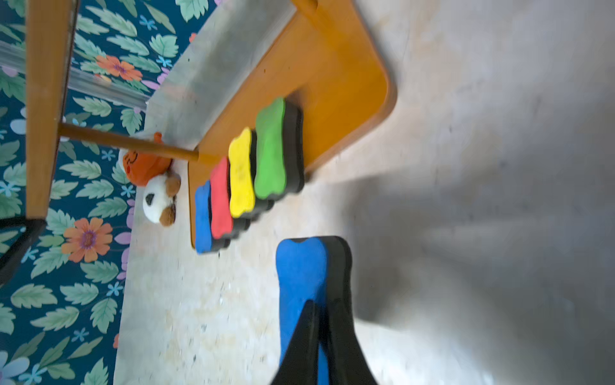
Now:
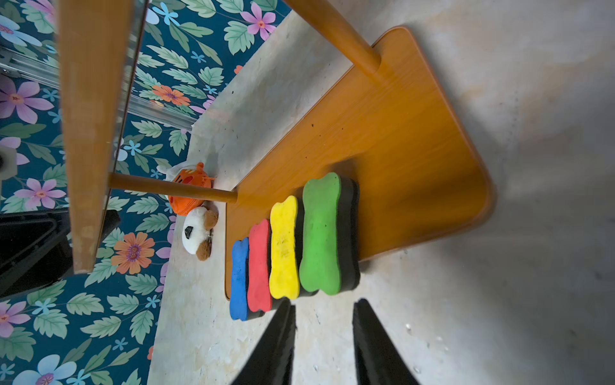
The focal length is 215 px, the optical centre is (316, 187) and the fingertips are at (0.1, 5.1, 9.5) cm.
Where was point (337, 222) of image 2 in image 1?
[283, 134]
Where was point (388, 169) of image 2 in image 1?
[323, 92]
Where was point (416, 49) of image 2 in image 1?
out of view
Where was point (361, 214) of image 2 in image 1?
[305, 132]
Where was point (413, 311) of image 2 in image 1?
[345, 197]
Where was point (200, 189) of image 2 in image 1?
[159, 146]
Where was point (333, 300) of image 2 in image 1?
[287, 214]
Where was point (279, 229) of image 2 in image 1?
[236, 159]
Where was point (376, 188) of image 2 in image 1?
[315, 109]
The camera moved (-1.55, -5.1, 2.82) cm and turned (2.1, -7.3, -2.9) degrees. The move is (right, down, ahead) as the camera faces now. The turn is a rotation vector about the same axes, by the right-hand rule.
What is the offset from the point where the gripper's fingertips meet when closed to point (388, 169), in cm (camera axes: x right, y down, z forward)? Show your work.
In image 1: (323, 92)
Lens distortion: small, but non-square pixels can throw off triangulation
Estimated depth ≈ 13.7 cm
Right of the camera = (x - centre x) · depth / focal length = (388 - 316) · 13.7 / 215 = 4.6 cm
Down from the camera = (y - centre y) · depth / focal length = (169 - 187) · 13.7 / 215 = -1.1 cm
Offset = (right, down, depth) - fingertips = (4.6, -1.1, 13.7) - (0.1, 5.1, 9.5) = (4.5, -6.2, 4.2) cm
Is that point where the fingertips would close? no
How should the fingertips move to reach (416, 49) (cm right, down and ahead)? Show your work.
In image 1: out of view, so can't triangulate
Estimated depth ≈ 13.6 cm
Right of the camera ≈ 6.3 cm
Down from the camera ≈ -8.1 cm
Offset = (right, down, depth) - fingertips = (6.3, -8.1, 13.6) - (0.1, 5.1, 9.5) = (6.2, -13.2, 4.1) cm
Is that point where the fingertips would close? no
